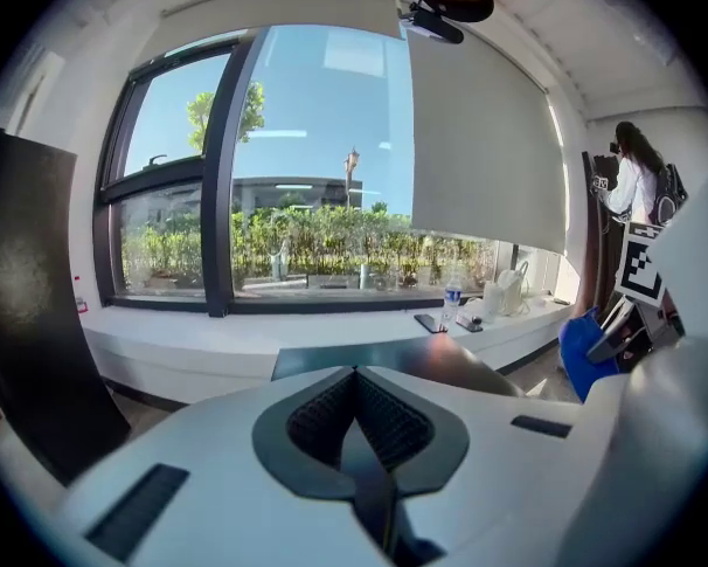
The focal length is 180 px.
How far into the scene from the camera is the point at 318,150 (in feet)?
2.35

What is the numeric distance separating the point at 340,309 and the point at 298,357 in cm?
49.1

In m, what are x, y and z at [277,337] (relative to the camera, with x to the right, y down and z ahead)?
(-0.272, 0.192, 0.588)

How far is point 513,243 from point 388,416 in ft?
4.48

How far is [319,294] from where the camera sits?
0.88 metres

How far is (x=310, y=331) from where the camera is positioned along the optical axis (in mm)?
644

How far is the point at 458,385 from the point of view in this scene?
0.27m

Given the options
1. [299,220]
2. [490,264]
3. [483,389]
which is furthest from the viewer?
[490,264]

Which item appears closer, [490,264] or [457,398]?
[457,398]

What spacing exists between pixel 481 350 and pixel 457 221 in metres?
0.65

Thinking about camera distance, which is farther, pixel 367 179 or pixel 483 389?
pixel 367 179

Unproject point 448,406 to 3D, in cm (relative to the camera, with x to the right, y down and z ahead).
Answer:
(3.8, 5.0, 5.9)

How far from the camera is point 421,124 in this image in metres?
0.66

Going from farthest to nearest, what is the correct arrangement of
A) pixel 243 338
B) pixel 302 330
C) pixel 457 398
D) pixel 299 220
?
pixel 299 220
pixel 302 330
pixel 243 338
pixel 457 398

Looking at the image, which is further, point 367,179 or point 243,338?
point 367,179

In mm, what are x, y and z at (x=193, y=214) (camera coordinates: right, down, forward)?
(-777, -331, 646)

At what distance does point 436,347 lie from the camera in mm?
392

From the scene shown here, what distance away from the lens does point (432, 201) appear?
77.4cm

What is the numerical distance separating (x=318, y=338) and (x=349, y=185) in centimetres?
70.0

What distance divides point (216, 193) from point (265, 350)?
0.65 m

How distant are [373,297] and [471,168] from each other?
35.02 inches

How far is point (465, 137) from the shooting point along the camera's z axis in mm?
702

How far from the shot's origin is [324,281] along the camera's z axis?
0.87 m
